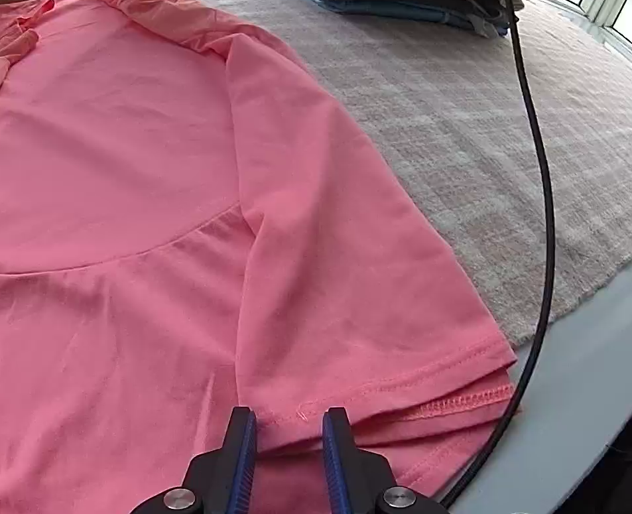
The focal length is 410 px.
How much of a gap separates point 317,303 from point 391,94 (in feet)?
0.611

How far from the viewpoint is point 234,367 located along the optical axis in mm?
124

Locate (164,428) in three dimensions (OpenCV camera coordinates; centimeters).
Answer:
(-4.6, 5.2, 11.1)

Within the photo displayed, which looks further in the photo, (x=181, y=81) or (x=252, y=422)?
(x=181, y=81)

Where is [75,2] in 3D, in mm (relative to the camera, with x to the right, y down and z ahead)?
(-235, -274, 303)

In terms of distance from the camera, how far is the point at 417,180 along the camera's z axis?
211 millimetres

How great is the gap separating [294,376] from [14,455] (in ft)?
0.329

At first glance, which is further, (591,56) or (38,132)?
(591,56)

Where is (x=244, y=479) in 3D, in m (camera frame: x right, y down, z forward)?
(-0.016, 0.051, 0.082)

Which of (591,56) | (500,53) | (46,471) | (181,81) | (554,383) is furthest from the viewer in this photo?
(591,56)

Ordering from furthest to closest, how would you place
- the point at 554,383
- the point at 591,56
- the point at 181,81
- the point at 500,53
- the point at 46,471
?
the point at 591,56 → the point at 500,53 → the point at 181,81 → the point at 554,383 → the point at 46,471

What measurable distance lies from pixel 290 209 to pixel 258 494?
103mm

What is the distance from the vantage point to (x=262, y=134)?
7.33 inches

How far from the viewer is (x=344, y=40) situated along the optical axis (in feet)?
1.006

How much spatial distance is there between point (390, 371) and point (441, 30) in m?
0.394

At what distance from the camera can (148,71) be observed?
22.3 cm

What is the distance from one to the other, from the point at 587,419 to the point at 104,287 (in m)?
0.214

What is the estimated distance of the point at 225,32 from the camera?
239 mm

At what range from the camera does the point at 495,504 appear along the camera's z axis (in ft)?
0.392

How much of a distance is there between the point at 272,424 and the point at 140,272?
7.4 centimetres

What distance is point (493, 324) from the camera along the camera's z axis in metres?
0.148

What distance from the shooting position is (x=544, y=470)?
0.130 m
